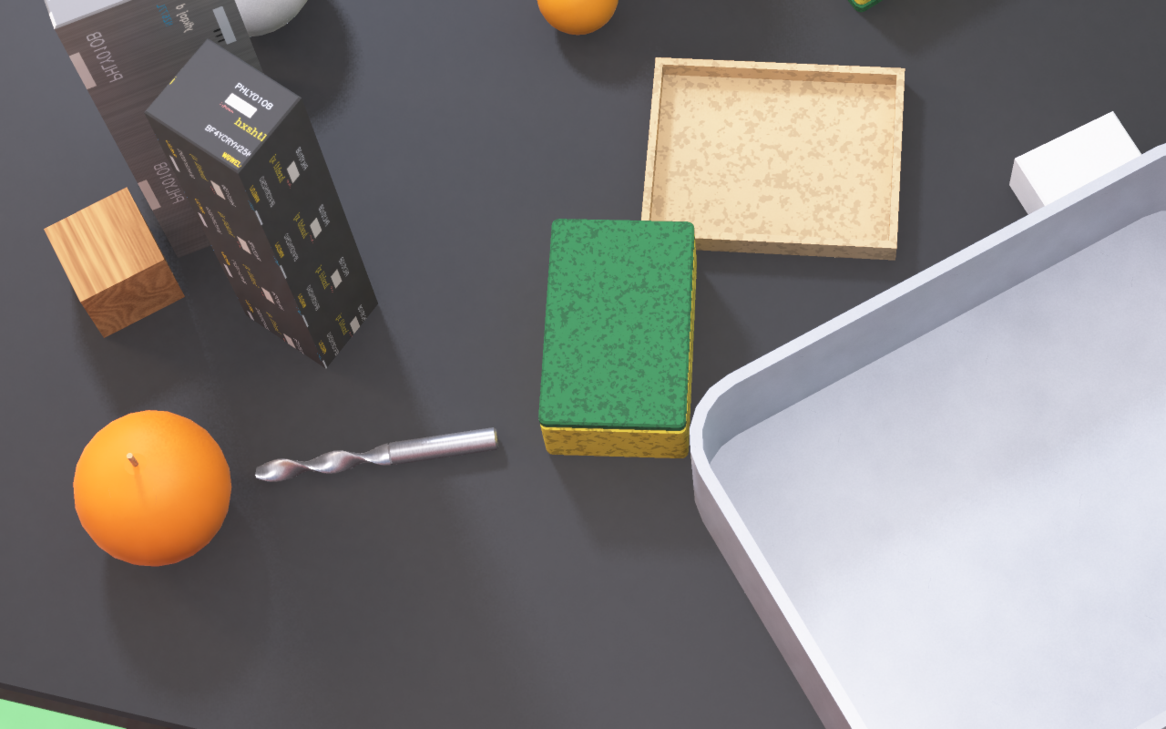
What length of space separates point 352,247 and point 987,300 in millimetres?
281

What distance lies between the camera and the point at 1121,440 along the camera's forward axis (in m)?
1.045

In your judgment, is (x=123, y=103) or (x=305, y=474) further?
(x=305, y=474)

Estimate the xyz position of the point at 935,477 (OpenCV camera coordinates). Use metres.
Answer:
(0.152, 0.048, 1.045)

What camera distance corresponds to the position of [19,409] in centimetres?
109.1

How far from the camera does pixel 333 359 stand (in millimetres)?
1089

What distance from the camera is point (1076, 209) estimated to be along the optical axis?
3.379 feet

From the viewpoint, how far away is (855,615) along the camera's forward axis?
1024mm

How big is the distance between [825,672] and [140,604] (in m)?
0.304

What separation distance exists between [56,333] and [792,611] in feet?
1.212

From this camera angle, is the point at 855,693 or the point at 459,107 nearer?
the point at 855,693

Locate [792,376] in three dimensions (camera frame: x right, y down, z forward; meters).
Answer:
(0.089, 0.005, 1.031)

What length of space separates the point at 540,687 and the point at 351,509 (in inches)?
4.59

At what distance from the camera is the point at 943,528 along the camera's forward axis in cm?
103.6

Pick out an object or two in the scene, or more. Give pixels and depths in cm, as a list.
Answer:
- cube (114,262): 106.9 cm

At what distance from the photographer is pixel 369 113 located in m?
1.135

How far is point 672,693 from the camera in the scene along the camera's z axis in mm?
1020
